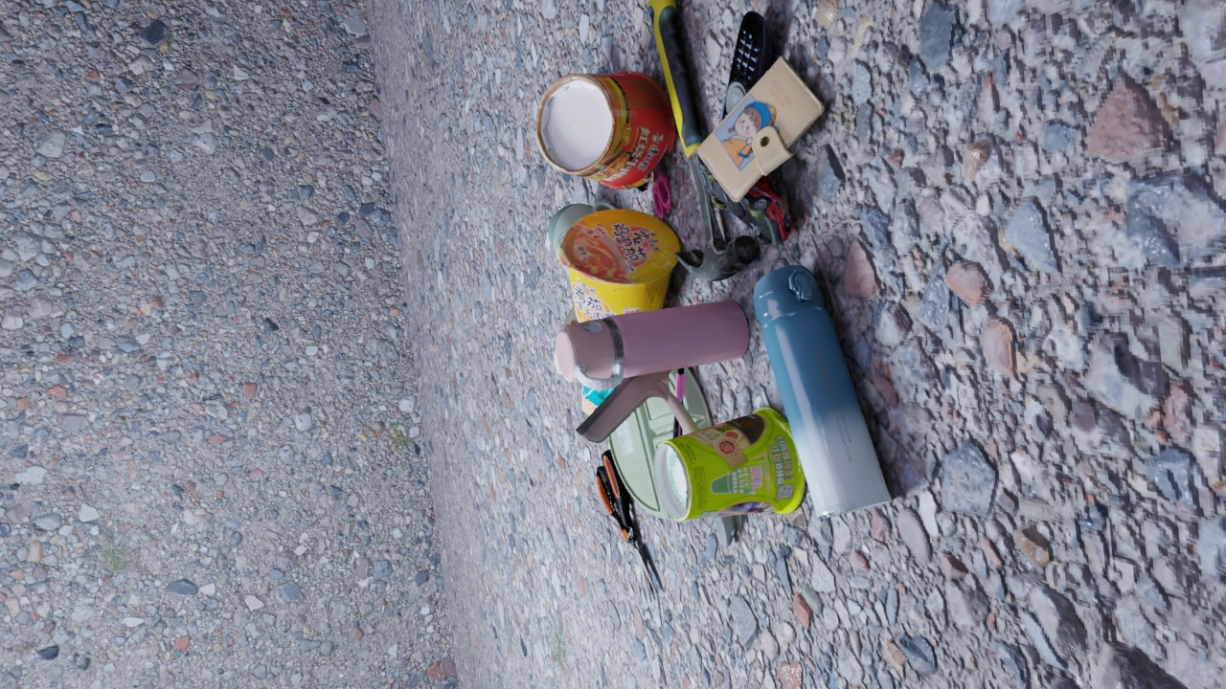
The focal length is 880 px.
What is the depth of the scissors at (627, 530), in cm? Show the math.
Edge pixels: (601, 456), (659, 587)
True span across the view: about 21.3 cm
Apparent span = sqrt((659 - 601)^2 + (587 - 456)^2) = 143 px
Distance = focal length * true span / apparent span = 880 * 21.3 / 143 = 131.1 cm
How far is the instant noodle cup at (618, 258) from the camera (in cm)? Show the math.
Edge pixels: (556, 251), (680, 251)
True span across the view: about 15.0 cm
Apparent span = 680 - 556 = 124 px
Distance = focal length * true span / apparent span = 880 * 15.0 / 124 = 106.5 cm
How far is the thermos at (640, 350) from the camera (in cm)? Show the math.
Edge pixels: (555, 363), (748, 325)
True span across the view: about 20.3 cm
Apparent span = sqrt((748 - 555)^2 + (363 - 325)^2) = 197 px
Distance = focal length * true span / apparent span = 880 * 20.3 / 197 = 90.7 cm
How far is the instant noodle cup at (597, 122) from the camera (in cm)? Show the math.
Edge pixels: (536, 129), (675, 129)
True span across the view: about 16.0 cm
Apparent span = 675 - 536 = 139 px
Distance = focal length * true span / apparent span = 880 * 16.0 / 139 = 101.3 cm
